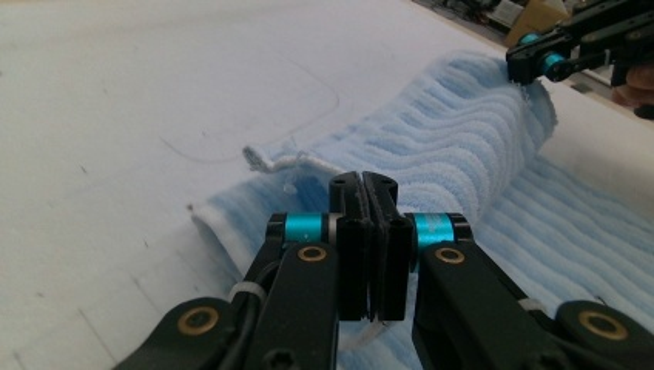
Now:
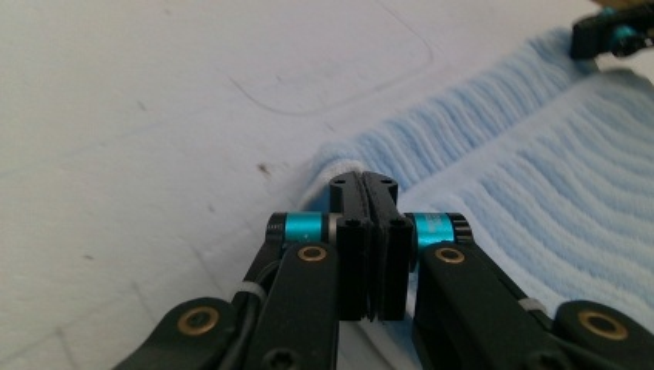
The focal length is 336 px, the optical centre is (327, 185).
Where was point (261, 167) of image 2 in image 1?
[189, 207]
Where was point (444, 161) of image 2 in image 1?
hidden
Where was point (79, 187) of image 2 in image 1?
[30, 241]
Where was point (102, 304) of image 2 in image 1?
[53, 330]
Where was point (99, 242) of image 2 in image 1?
[49, 282]
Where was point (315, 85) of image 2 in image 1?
[235, 136]
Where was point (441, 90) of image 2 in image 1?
[346, 127]
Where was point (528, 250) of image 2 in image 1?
hidden
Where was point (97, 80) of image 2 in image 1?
[44, 154]
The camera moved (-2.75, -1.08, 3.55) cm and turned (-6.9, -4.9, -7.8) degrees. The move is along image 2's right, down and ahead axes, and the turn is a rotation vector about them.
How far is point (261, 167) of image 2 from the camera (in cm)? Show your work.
Match in image 1: (189, 207)
Lens distortion: small
Corrected for the turn = (189, 207) rotated by (6.9, 4.9, 7.8) degrees = (222, 150)
Shift in x = 222 − 261 = -39 px
Pixels from centre = 222 − 327 = -105 px
Depth = (focal length × move right − pixels from centre × move ahead) ÷ shift = (336 × (-2.75) − (-105) × 3.55) ÷ (-39) = (-924 − (-372.75)) ÷ (-39) = -551.25 ÷ (-39) = 14.1 cm
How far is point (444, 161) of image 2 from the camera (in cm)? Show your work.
Match in image 1: hidden, so can't triangulate
Estimated depth ≈ 17.1 cm
